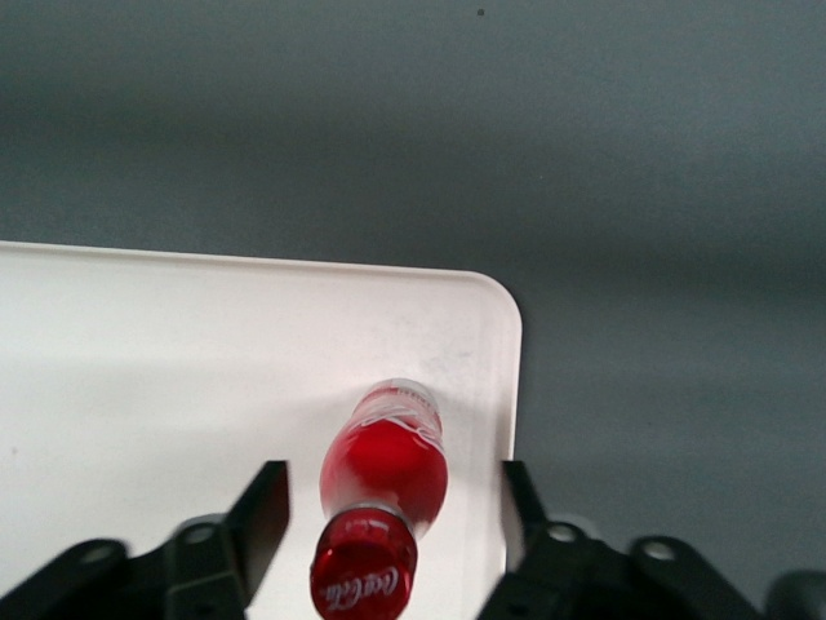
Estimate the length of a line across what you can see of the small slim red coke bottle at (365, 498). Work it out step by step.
Actual size ≈ 4.6 cm
Opposite edges: (321, 494), (440, 506)
Size in the image = √((440 - 321)² + (506 - 494)²) = 120 px
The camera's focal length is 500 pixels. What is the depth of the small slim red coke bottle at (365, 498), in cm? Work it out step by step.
Depth = focal length × actual size / size in the image = 500 × 4.6 / 120 = 19.2 cm
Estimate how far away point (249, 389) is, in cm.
30.5
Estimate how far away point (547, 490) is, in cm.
30.8
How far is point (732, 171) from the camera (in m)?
0.31
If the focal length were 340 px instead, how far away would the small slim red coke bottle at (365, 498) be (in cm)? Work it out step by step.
Depth = focal length × actual size / size in the image = 340 × 4.6 / 120 = 13.0 cm
